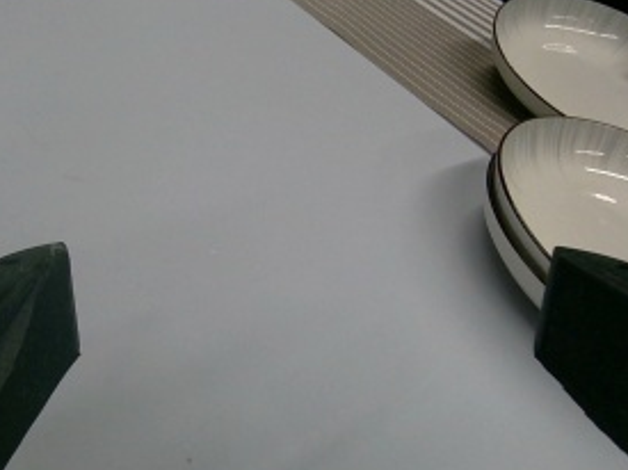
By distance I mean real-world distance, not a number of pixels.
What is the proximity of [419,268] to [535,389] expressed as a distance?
71mm

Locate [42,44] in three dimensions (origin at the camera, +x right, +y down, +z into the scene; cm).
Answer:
(-16.1, -11.4, 27.8)

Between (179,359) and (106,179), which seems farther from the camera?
(106,179)

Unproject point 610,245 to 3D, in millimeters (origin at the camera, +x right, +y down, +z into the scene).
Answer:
(164, 6, 296)

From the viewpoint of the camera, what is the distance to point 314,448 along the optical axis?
0.548ft

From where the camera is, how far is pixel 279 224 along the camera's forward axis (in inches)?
9.31

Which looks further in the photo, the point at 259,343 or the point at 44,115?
the point at 44,115

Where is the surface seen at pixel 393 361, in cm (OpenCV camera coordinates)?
(3.1, 5.1, 20.3)

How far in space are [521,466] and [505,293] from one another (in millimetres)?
88

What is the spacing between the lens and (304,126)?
30.1 centimetres

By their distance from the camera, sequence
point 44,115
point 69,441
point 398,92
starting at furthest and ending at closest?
point 398,92, point 44,115, point 69,441

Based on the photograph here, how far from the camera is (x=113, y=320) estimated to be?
0.571 feet

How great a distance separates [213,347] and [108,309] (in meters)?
0.042

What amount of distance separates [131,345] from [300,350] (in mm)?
64

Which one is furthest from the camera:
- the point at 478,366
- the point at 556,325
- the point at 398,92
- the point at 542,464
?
the point at 398,92

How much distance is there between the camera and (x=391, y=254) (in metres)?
0.247

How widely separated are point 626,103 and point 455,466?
0.383 metres

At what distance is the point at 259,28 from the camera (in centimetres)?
37.5

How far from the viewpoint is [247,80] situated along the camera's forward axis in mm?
317

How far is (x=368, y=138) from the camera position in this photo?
314 mm

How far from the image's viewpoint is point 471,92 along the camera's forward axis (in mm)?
404

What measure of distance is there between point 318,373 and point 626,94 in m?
0.403

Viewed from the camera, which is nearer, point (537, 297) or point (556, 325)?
point (556, 325)
